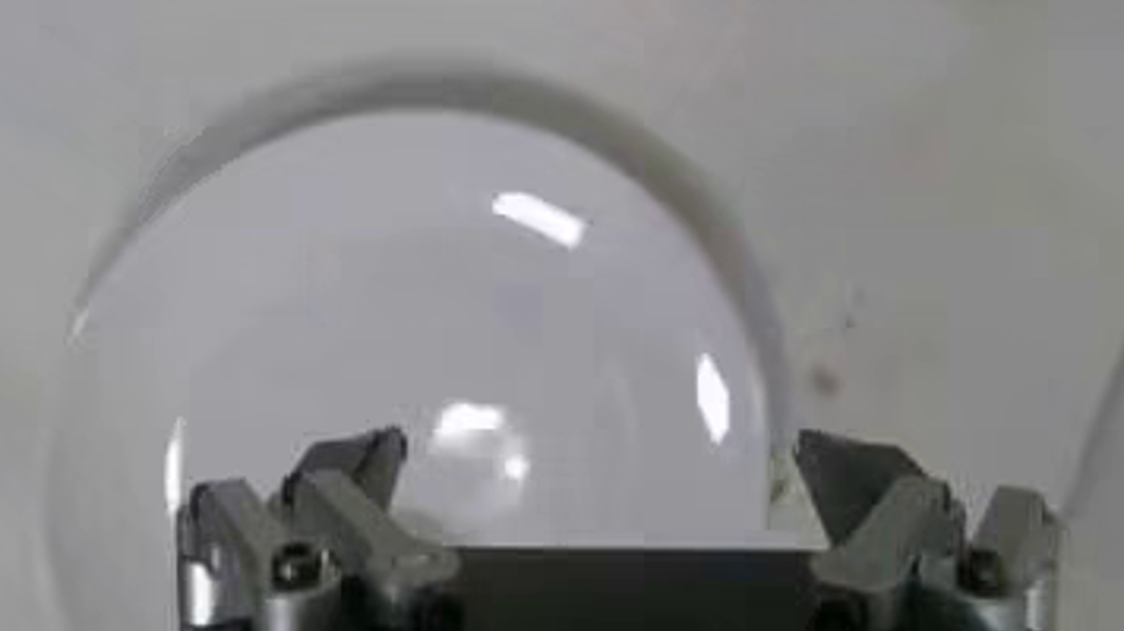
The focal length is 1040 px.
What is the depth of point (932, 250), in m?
0.491
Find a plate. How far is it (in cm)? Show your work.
Position in the image: (421, 272)
Edges: (48, 543), (703, 252)
Apparent span = √((703 - 48)² + (543 - 252)²) = 717 px
Physical span ≈ 30.4 cm
Distance from the camera = focal length × physical span / apparent span = 1040 × 30.4 / 717 = 44.1 cm
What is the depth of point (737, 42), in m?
0.470
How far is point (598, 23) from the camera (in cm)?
45.9
